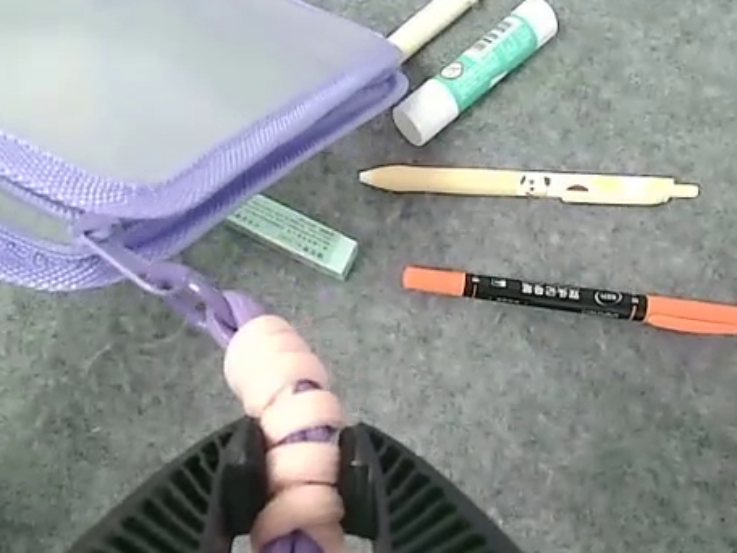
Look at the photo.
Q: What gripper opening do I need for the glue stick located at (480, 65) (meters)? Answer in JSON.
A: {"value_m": 0.02}
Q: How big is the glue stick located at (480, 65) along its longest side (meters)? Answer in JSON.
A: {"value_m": 0.09}
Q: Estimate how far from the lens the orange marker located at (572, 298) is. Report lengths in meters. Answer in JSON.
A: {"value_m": 0.31}
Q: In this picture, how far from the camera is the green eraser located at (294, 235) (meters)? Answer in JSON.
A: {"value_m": 0.31}
